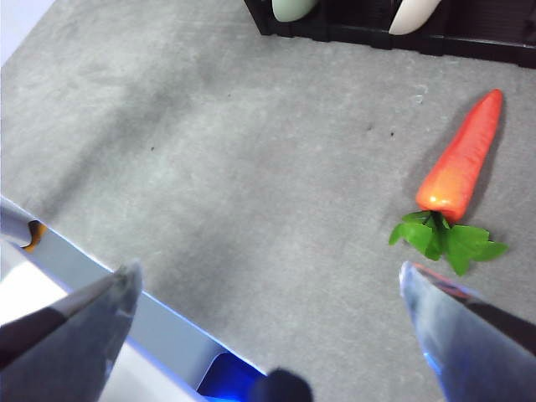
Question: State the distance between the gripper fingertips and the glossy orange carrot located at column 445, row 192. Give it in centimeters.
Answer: 21.6cm

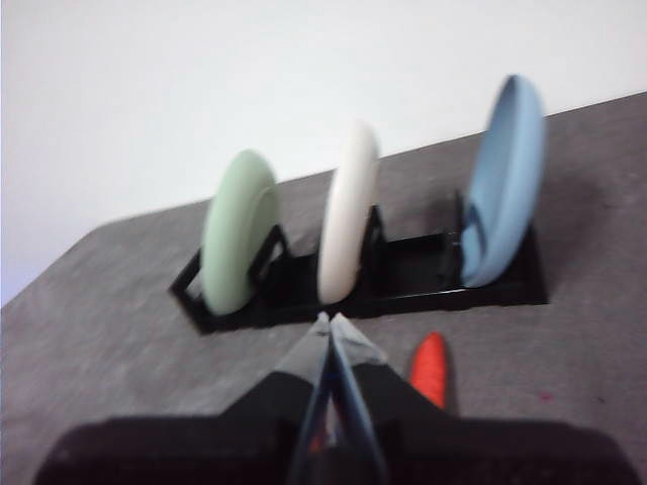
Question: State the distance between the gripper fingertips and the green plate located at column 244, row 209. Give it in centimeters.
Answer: 34.3cm

